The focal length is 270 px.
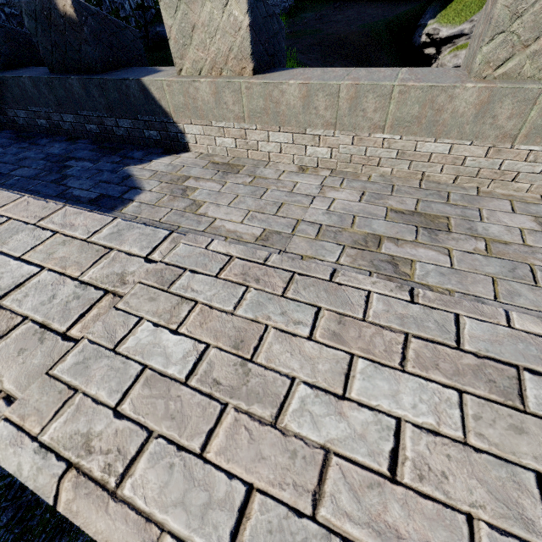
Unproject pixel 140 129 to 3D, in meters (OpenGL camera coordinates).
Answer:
(-2.34, 2.54, -4.86)

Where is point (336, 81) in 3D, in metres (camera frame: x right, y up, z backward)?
(0.79, 2.27, -3.25)

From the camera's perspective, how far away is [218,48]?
3.73 m

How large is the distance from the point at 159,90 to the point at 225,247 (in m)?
4.30

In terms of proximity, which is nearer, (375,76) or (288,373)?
(288,373)

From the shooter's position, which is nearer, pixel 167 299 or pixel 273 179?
pixel 167 299

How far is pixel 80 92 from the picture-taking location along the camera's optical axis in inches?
190

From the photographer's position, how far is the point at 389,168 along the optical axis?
3.63m

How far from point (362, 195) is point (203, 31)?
308 centimetres

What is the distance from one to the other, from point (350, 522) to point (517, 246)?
3.07m

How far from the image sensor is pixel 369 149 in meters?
3.57

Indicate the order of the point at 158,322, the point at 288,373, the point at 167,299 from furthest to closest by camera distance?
the point at 167,299
the point at 158,322
the point at 288,373

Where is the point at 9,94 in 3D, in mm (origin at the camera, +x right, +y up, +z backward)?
(-5389, 3642, -5590)

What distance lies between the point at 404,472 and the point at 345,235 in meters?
2.44

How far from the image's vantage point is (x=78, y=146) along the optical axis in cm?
523

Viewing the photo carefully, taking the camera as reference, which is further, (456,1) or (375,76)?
(456,1)

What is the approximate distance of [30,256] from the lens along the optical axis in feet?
4.08

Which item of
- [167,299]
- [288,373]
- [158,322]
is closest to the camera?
[288,373]

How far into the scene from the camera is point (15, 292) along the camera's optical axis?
1.08 m

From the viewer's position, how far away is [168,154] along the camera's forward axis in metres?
4.67

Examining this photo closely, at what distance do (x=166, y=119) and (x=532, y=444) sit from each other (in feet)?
17.7

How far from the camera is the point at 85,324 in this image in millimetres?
949

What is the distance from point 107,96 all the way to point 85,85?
449mm
